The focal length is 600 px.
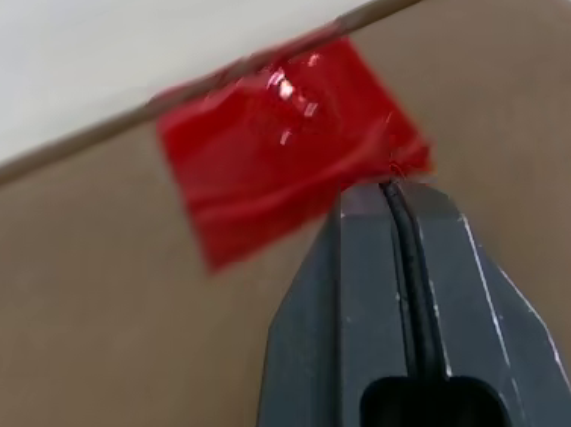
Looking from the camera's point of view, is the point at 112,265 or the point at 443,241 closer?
the point at 443,241

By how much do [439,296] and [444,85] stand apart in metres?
0.07

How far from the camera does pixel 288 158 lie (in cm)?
11.1

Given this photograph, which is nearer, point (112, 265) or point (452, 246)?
point (452, 246)

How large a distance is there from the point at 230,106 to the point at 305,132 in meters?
0.02

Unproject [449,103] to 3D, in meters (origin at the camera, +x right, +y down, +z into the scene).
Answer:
(0.033, -0.022, 0.116)

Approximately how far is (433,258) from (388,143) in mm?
45

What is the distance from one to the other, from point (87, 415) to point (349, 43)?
0.09 m

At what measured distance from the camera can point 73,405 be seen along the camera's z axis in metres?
0.09

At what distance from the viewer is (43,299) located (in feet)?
0.35

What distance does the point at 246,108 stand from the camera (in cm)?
12.1

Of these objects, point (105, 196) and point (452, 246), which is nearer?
point (452, 246)

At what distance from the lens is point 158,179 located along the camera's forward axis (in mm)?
119

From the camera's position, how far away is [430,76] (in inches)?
4.76

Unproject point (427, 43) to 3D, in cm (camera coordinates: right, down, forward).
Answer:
(3.1, -3.7, 12.7)

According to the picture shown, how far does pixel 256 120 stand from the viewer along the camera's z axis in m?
0.12

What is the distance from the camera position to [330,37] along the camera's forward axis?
0.426ft

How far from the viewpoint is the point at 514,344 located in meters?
0.06

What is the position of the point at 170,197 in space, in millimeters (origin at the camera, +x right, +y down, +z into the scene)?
(-21, -3, 116)
